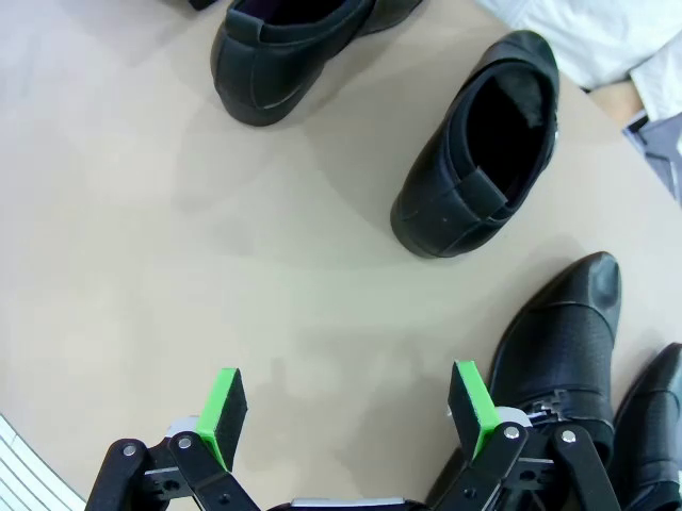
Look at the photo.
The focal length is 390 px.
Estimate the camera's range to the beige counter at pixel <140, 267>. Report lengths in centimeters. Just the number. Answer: 24.7
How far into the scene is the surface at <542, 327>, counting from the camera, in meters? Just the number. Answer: 0.249
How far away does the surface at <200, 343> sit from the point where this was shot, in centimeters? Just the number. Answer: 24.6
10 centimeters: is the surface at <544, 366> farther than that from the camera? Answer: Yes.
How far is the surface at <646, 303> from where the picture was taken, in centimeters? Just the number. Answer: 29.9
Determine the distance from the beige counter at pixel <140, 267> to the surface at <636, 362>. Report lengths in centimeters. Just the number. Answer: 44.4
